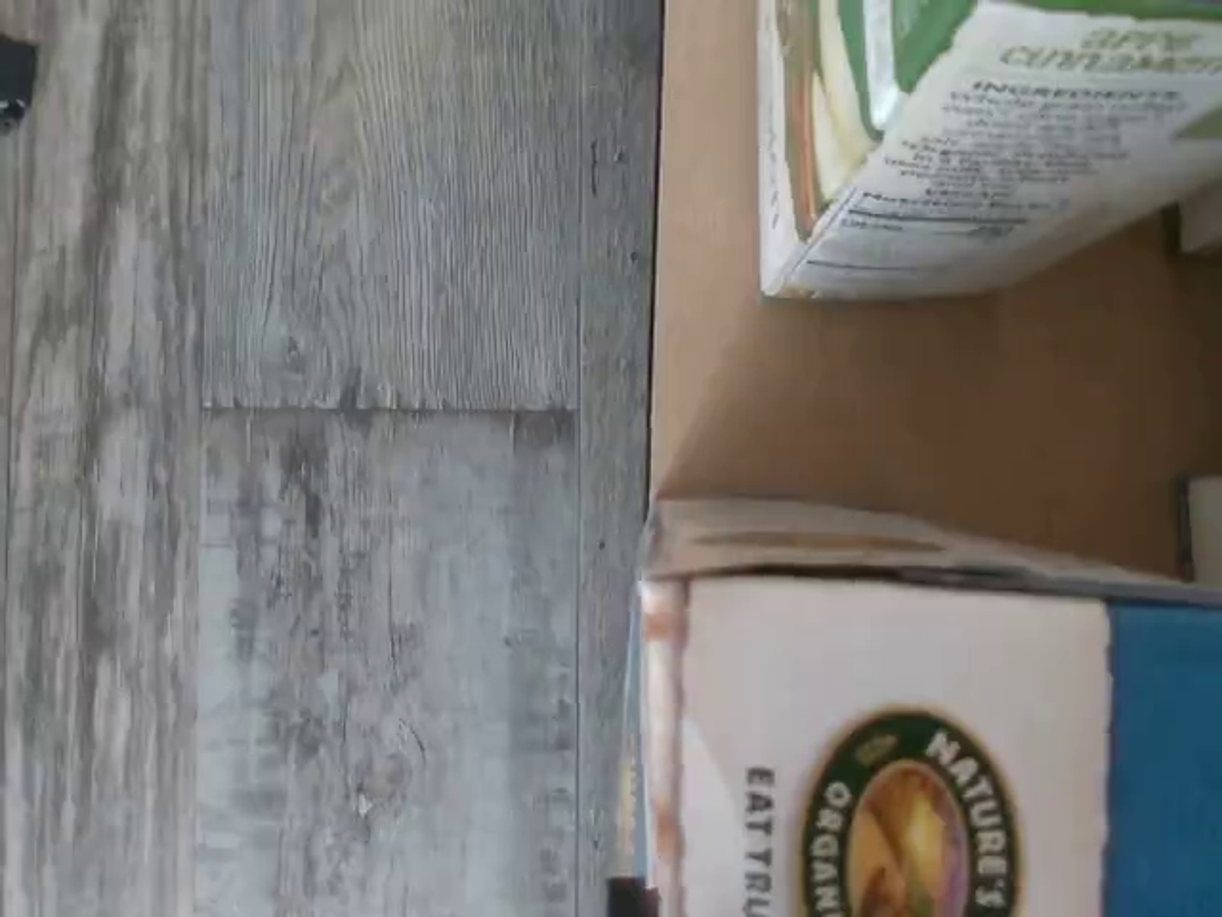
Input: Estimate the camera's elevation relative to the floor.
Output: 15.6 in
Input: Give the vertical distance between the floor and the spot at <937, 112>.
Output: 9.7 in
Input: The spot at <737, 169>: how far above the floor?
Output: 3.1 in
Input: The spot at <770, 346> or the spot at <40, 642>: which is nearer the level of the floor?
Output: the spot at <40, 642>
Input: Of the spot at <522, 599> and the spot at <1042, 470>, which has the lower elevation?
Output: the spot at <522, 599>
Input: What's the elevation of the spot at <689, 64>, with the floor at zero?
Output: 3.1 in
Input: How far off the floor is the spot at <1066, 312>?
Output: 3.1 in
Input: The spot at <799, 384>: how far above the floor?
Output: 3.2 in
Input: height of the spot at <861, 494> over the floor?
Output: 3.2 in
